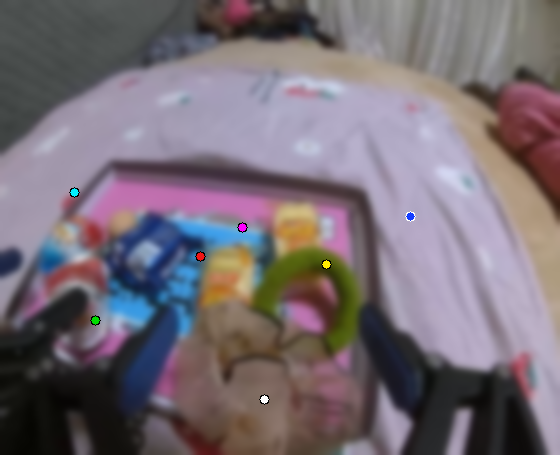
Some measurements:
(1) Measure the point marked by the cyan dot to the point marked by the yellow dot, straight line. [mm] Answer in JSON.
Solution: {"answer_mm": 325}
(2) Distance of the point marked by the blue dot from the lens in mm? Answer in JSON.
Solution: {"answer_mm": 278}
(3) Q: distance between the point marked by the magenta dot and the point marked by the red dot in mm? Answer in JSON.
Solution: {"answer_mm": 50}
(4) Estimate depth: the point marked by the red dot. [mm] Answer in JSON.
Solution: {"answer_mm": 228}
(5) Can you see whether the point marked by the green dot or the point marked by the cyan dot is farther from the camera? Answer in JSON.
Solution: {"answer": "point marked by the cyan dot"}
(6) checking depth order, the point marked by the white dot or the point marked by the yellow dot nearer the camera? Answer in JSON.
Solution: {"answer": "point marked by the white dot"}
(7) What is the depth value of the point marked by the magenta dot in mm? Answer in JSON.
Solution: {"answer_mm": 255}
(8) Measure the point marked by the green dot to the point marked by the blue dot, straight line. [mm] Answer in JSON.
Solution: {"answer_mm": 318}
